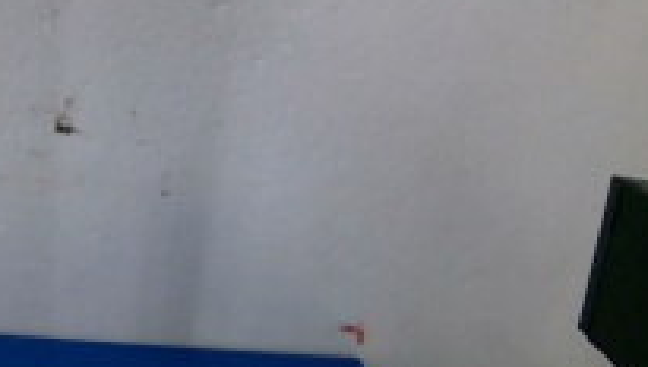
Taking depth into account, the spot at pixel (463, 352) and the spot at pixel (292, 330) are sixty-seven millimetres apart.
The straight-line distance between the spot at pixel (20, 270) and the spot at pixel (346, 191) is one hundred twenty-three millimetres.
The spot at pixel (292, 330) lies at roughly two hundred sixty-four millimetres from the camera.
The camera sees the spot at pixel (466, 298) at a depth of two hundred seventy-two millimetres.
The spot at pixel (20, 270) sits two hundred thirty-eight millimetres from the camera.
